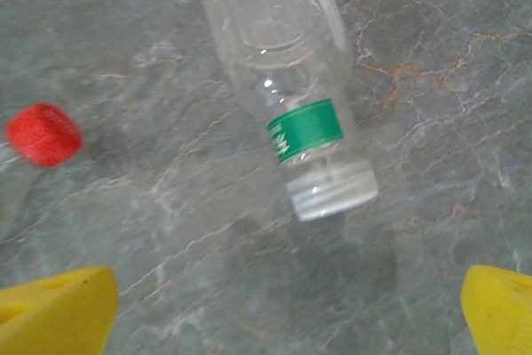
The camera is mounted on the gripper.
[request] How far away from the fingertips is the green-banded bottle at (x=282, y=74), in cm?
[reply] roughly 9.0 cm
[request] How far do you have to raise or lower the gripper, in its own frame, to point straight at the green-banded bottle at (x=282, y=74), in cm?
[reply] 3.6 cm up
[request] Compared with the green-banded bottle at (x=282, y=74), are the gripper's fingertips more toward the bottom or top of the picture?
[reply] bottom
